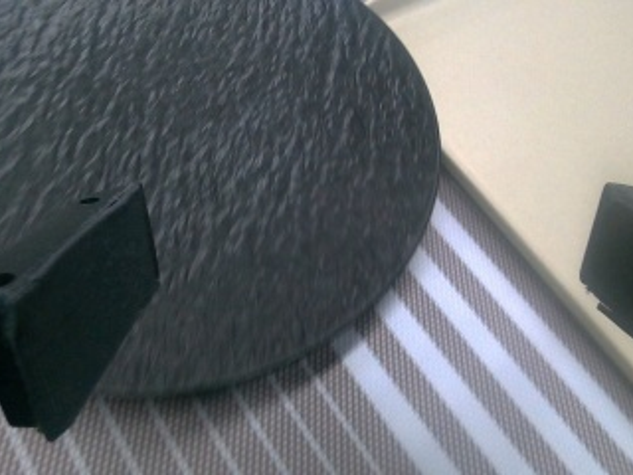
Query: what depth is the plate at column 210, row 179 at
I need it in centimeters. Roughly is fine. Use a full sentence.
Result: The distance from the camera to the plate at column 210, row 179 is 17 cm.
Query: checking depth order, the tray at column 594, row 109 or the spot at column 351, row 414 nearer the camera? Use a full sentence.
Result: Of the tray at column 594, row 109 and the spot at column 351, row 414, nearest the camera position is the spot at column 351, row 414.
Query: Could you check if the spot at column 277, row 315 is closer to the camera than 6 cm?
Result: Nope
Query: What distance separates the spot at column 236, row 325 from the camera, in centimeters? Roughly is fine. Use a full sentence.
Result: The spot at column 236, row 325 sits 14 cm from the camera.
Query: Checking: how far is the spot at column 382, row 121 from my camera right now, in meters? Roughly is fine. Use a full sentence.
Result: The camera is separated from the spot at column 382, row 121 by 0.19 m.
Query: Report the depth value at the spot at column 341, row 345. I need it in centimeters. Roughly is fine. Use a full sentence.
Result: From the lens, the spot at column 341, row 345 is about 16 cm away.
